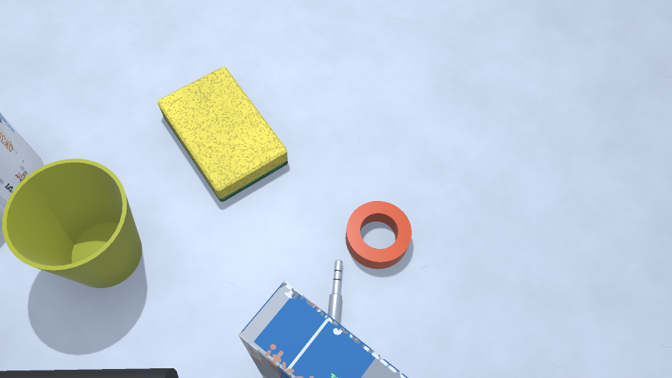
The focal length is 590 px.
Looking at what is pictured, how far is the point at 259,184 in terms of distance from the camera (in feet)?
1.728

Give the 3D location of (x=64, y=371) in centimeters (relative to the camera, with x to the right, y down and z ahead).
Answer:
(-15.2, 10.3, 33.1)

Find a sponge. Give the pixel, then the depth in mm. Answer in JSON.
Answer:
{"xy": [223, 133], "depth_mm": 518}

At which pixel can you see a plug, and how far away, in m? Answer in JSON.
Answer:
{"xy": [335, 294], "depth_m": 0.476}

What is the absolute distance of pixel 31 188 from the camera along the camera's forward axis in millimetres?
429

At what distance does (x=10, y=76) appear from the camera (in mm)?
567

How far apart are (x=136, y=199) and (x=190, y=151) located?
2.53 inches

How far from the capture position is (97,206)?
1.578 ft

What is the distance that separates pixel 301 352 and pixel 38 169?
0.253 m

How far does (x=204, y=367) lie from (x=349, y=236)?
0.504ft

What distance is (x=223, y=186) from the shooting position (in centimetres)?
49.7

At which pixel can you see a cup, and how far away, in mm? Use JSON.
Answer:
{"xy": [73, 223], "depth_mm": 483}

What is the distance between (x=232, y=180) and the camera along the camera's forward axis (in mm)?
499

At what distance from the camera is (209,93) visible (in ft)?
1.757

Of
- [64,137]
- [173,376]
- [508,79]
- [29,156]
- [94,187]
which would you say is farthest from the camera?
[508,79]

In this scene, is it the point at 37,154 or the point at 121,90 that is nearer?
the point at 37,154

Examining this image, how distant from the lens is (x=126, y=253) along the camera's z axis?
17.58 inches

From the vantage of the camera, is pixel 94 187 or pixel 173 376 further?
pixel 94 187

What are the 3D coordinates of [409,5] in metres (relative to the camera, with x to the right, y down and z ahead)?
(0.078, -0.193, 0.621)

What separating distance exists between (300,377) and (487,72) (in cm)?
39.7
